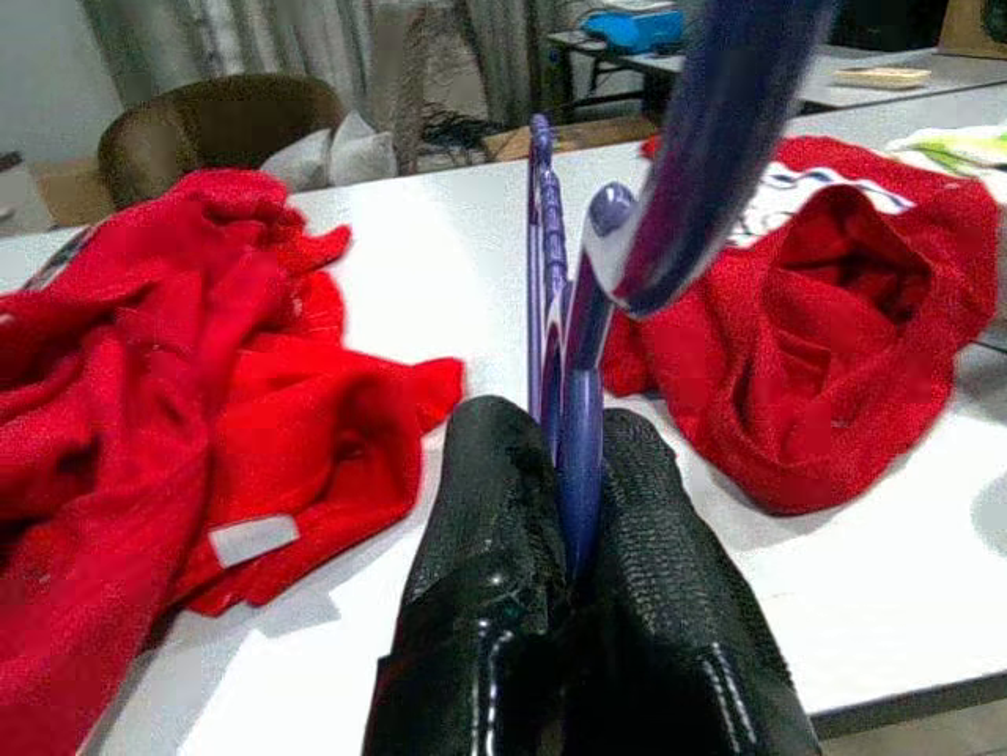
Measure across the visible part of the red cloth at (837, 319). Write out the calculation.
Actual size ~ 12.4 cm
Opposite edges: (746, 249), (945, 402)
Size in pixels = sqrt((945 - 746)**2 + (402 - 249)**2) = 251 px
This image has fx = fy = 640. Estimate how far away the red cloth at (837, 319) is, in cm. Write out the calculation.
Distance from the camera = focal length * actual size / size in pixels = 640 * 12.4 / 251 = 31.6 cm
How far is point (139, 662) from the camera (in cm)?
22.4
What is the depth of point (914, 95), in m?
0.831
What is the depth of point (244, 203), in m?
0.437
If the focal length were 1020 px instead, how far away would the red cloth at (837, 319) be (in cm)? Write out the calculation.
Distance from the camera = focal length * actual size / size in pixels = 1020 * 12.4 / 251 = 50.4 cm
